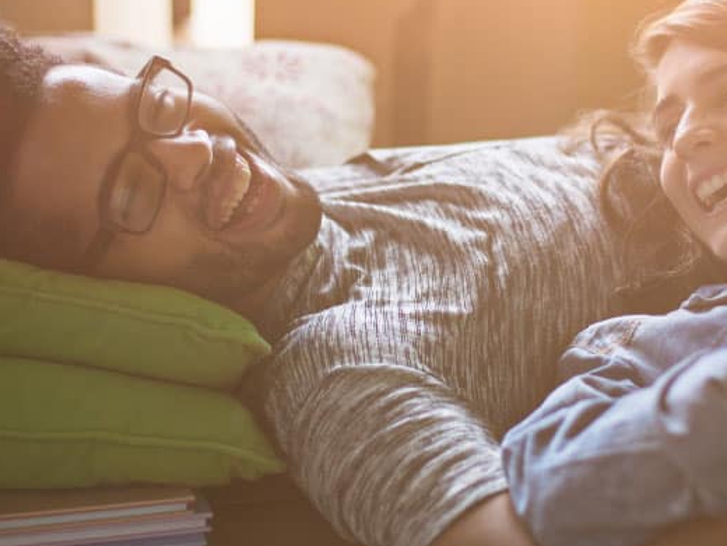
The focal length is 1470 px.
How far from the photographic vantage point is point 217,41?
10.3 feet

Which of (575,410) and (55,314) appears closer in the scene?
(575,410)

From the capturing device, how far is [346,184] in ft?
5.59

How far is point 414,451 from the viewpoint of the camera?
1.21m

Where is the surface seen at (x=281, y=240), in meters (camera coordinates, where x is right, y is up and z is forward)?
(-0.08, 0.03, 1.47)

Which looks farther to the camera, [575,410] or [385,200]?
[385,200]

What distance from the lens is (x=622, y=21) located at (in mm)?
2261

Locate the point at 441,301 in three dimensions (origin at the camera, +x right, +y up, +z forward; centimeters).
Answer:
(8, -3, 143)

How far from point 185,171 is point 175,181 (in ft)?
0.04

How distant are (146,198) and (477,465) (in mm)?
471

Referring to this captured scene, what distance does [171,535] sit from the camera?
4.55 feet

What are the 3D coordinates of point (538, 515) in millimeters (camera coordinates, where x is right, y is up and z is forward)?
(129, -178, 1078)

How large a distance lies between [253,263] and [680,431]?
0.58m

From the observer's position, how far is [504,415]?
1410 mm

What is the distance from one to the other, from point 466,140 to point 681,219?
956mm

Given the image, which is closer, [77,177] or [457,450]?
[457,450]

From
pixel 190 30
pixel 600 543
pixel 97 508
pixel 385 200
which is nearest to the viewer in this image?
pixel 600 543

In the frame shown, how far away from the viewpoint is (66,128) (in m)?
1.47

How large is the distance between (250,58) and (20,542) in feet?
3.44

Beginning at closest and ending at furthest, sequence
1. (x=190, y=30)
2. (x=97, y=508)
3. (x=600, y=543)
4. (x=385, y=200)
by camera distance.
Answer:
(x=600, y=543)
(x=97, y=508)
(x=385, y=200)
(x=190, y=30)

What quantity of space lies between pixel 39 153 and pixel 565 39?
3.31ft

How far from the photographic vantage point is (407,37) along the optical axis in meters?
2.43

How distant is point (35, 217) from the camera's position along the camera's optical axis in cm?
147
